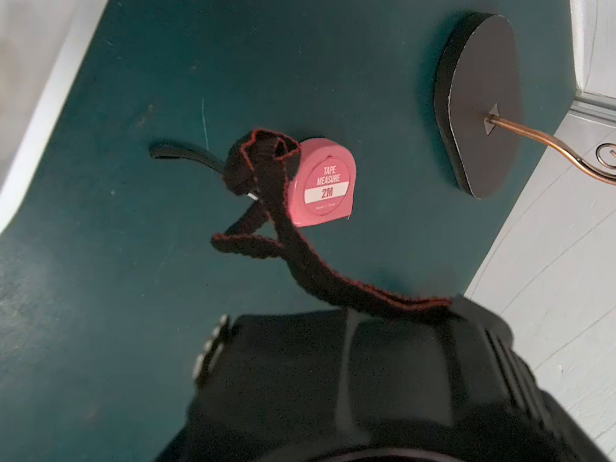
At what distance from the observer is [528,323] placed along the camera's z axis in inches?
21.62

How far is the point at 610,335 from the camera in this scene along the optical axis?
49.4 centimetres

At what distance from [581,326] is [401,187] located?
379mm

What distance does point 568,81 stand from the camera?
500mm

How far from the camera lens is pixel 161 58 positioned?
203 mm

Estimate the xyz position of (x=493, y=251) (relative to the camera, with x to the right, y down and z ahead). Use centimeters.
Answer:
(30.0, 3.2, 59.4)

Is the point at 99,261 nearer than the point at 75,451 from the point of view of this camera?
Yes

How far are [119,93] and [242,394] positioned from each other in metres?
0.176

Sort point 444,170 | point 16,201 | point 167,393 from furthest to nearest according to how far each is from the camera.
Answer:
point 444,170 > point 167,393 > point 16,201

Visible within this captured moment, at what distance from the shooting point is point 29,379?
9.52 inches

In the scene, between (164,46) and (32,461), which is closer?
(164,46)

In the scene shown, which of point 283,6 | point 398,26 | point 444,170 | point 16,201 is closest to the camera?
point 16,201

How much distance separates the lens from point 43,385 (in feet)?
0.811

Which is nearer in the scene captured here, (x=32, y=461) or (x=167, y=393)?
(x=32, y=461)

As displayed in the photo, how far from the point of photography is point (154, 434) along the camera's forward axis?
1.017 feet

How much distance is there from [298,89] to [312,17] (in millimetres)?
42

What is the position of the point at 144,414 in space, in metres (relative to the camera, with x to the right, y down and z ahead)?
(-0.102, 0.110, 0.296)

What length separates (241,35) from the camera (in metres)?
0.219

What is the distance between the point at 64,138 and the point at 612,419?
0.639 meters

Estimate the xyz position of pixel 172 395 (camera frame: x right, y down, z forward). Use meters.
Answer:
(-0.087, 0.103, 0.303)

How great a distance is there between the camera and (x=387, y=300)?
97 millimetres

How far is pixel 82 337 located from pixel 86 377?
0.086 feet

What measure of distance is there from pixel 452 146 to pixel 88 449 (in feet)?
1.132
